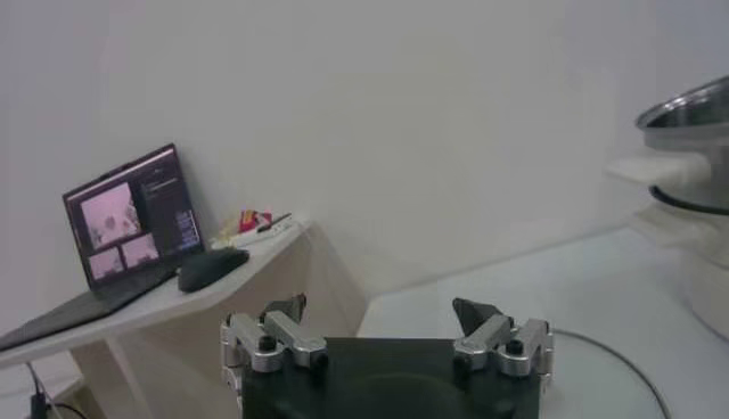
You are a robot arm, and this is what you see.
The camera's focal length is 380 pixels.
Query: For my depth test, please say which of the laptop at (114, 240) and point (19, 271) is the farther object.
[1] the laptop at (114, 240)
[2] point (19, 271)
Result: [2] point (19, 271)
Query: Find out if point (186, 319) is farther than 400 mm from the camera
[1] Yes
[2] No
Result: [1] Yes
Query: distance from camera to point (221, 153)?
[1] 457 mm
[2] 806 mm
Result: [2] 806 mm
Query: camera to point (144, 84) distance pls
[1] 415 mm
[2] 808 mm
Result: [2] 808 mm
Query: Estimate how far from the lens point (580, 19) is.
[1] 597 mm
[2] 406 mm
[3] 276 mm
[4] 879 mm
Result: [1] 597 mm
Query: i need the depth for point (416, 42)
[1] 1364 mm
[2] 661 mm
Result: [2] 661 mm
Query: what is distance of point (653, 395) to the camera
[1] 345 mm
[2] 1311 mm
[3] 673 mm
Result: [1] 345 mm
